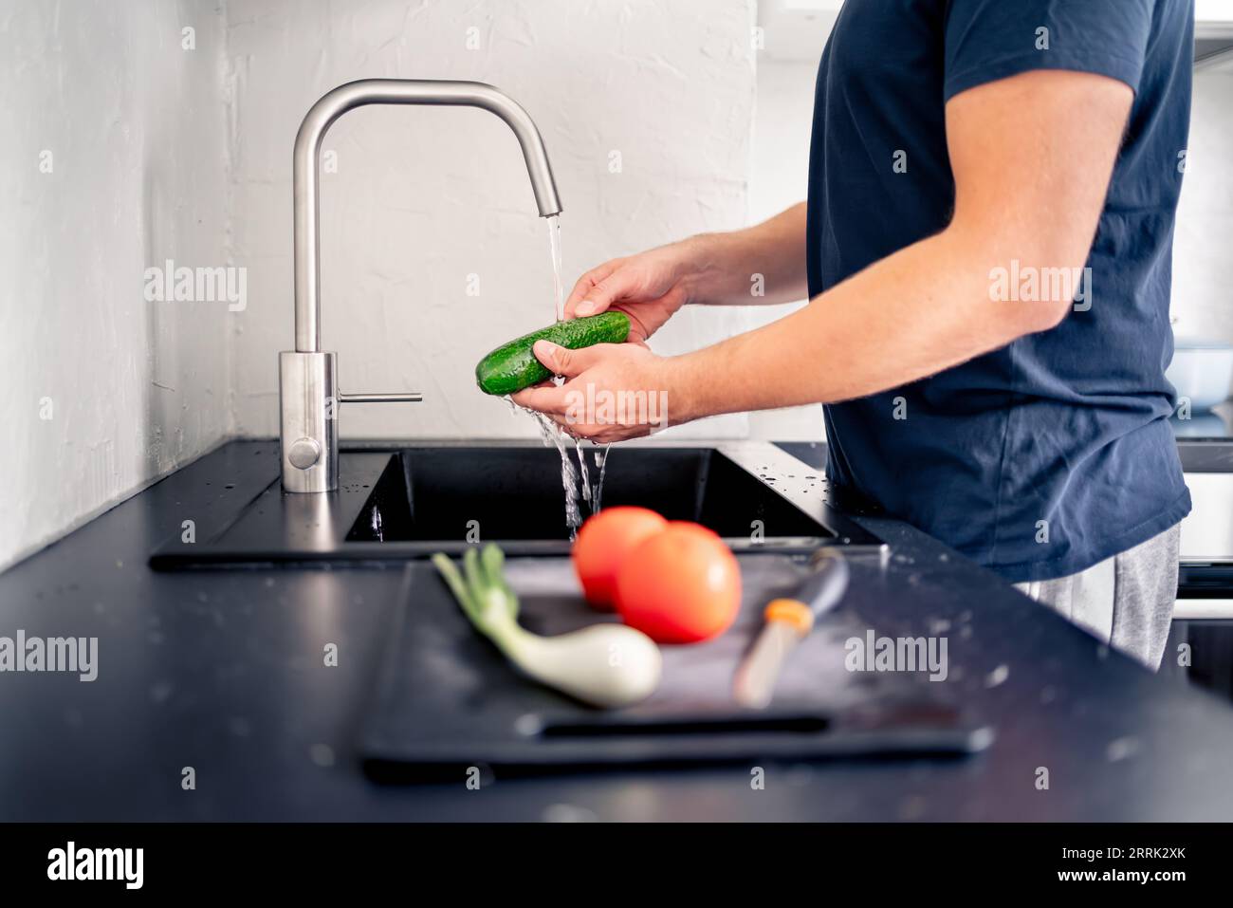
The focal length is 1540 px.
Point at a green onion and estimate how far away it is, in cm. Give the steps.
Position in the image: (559, 657)
Opposite edges: (432, 563), (650, 694)
Span in pixels = sqrt((650 - 432)^2 + (694 - 563)^2) = 254 px
Actual span ≈ 13.1 cm
Depth = focal length * actual span / span in pixels = 1540 * 13.1 / 254 = 79.4 cm
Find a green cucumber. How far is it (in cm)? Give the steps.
Position in the image: (523, 360)
Opposite edges: (476, 381), (628, 316)
Span in pixels = sqrt((628 - 476)^2 + (381 - 316)^2) = 165 px
Actual span ≈ 13.5 cm
Depth = focal length * actual span / span in pixels = 1540 * 13.5 / 165 = 126.0 cm
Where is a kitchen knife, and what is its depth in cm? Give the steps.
Position in the image: (789, 628)
Opposite edges: (738, 702), (839, 554)
Span in pixels = sqrt((839 - 738)^2 + (702 - 554)^2) = 179 px
Actual span ≈ 10.1 cm
Depth = focal length * actual span / span in pixels = 1540 * 10.1 / 179 = 86.9 cm
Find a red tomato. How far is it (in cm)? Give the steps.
Position in the image: (679, 584)
Opposite edges: (616, 603), (740, 569)
Span in pixels = sqrt((740 - 616)^2 + (603 - 569)^2) = 129 px
Actual span ≈ 7.1 cm
Depth = focal length * actual span / span in pixels = 1540 * 7.1 / 129 = 84.8 cm
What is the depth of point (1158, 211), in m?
1.100
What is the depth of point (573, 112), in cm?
163.3
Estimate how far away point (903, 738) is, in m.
0.748
